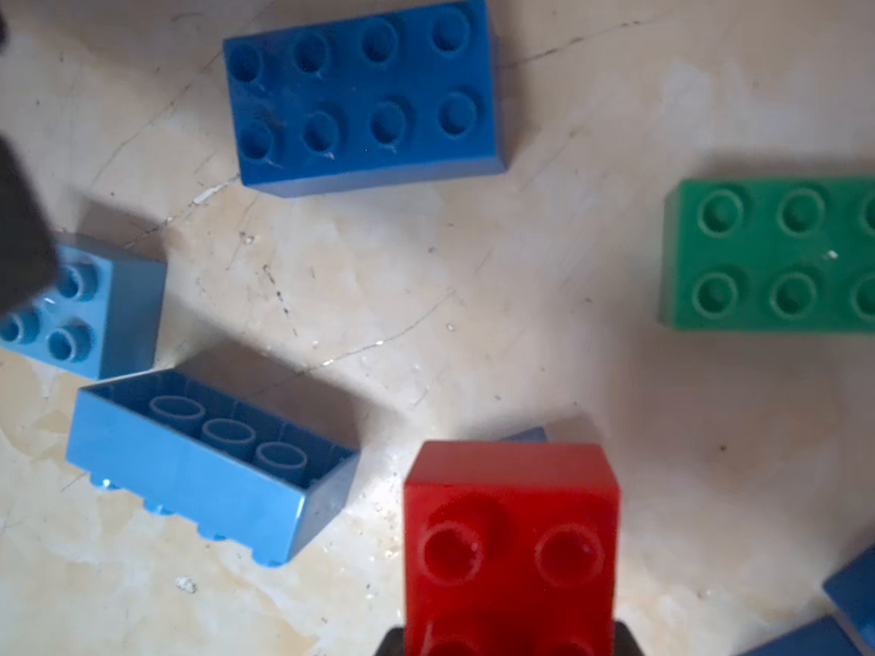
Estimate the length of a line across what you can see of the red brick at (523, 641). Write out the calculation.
True size ≈ 3.1 cm
Opposite edges: (405, 641), (612, 641)
Size in pixels = 612 - 405 = 207 px
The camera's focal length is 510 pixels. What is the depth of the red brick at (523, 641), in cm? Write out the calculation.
Depth = focal length · true size / size in pixels = 510 · 3.1 / 207 = 7.6 cm
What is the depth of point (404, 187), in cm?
14.2
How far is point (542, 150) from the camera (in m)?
0.136
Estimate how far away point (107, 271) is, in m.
0.136
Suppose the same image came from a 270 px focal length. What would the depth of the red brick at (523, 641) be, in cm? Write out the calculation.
Depth = focal length · true size / size in pixels = 270 · 3.1 / 207 = 4.0 cm
